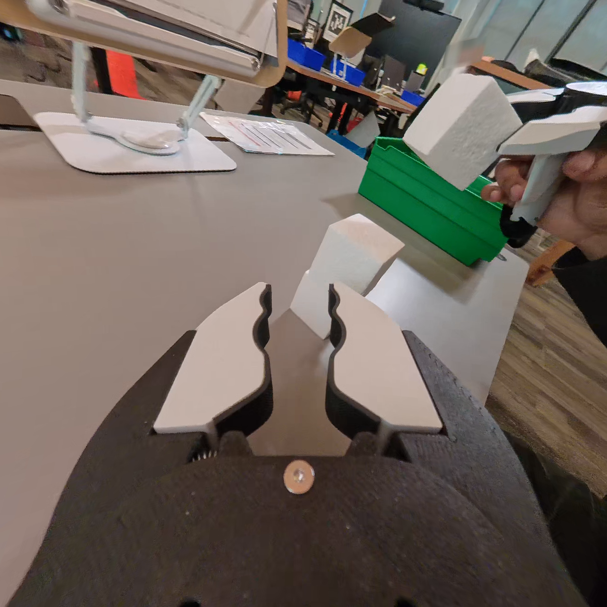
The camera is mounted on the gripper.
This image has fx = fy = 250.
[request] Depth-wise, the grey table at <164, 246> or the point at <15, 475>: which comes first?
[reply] The point at <15, 475>
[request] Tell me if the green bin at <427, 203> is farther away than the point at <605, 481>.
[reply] No
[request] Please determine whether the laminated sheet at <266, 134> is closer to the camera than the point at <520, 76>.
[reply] Yes
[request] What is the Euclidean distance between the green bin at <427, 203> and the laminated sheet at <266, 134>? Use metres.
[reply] 0.409 metres
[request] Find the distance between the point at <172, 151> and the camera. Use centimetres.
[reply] 38.4 centimetres
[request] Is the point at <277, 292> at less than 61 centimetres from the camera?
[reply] Yes
